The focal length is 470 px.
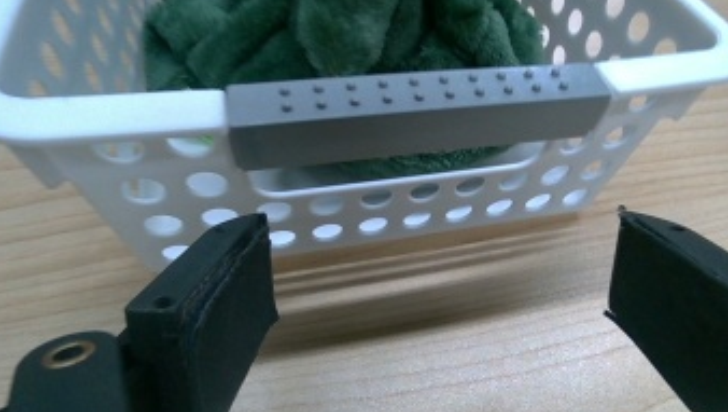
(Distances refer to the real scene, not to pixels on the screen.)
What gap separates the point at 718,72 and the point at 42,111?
0.141 m

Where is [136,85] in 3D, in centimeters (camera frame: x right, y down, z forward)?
(-7.9, -4.2, 16.8)

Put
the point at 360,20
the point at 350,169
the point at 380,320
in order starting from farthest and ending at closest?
the point at 350,169 → the point at 380,320 → the point at 360,20

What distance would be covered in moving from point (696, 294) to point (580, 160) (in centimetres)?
7.1

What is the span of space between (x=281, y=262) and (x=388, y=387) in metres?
0.053

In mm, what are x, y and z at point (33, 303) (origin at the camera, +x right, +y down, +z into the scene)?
(-99, 29, 145)

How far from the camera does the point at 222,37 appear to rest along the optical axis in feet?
0.506

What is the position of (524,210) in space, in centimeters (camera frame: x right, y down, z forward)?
(5.5, 0.1, 15.6)

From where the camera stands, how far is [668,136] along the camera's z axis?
0.200 m

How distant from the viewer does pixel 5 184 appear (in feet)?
0.564

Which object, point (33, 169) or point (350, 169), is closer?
point (33, 169)

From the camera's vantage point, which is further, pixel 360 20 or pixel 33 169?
pixel 360 20

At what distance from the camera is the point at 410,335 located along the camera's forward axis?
0.141 metres

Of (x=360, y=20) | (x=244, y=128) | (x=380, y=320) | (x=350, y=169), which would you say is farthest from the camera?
(x=350, y=169)

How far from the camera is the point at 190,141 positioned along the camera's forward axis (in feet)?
0.346

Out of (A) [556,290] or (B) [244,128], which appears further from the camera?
(A) [556,290]

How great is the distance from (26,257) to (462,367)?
0.462 feet

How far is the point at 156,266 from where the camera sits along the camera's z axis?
0.138 m

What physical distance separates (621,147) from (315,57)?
0.303ft

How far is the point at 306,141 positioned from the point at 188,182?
36mm

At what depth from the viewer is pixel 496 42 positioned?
5.77 inches

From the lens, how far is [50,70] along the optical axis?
11.4 centimetres

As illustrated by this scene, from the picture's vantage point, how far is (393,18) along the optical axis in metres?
0.149
